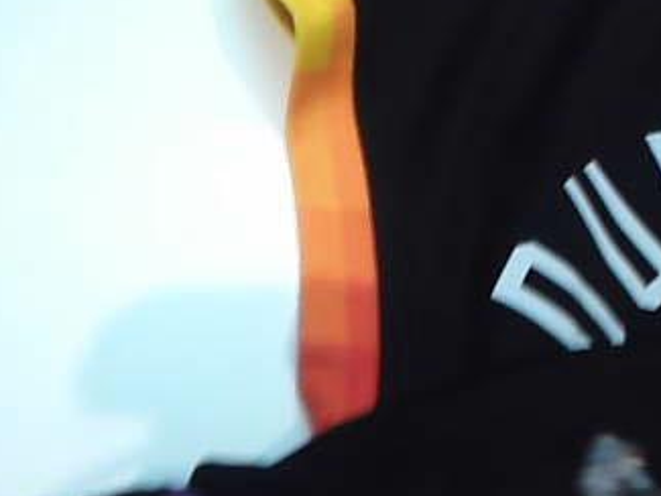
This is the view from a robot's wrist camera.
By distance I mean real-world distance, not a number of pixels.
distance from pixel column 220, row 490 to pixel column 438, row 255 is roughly 8.0 centimeters
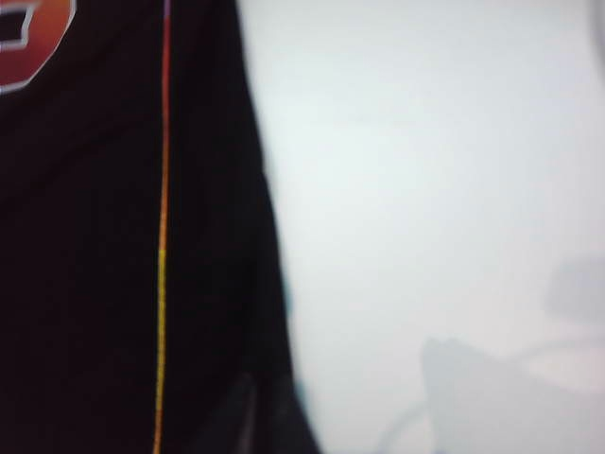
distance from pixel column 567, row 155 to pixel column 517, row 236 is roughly 4.8 centimeters
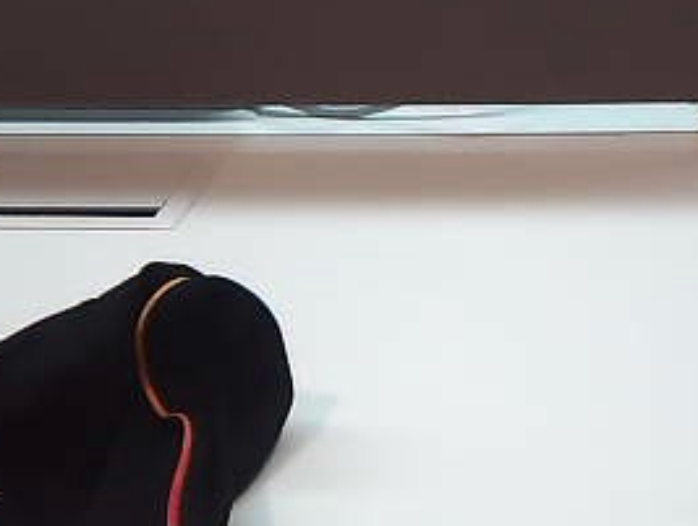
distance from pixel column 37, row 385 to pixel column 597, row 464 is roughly 19.7 centimeters
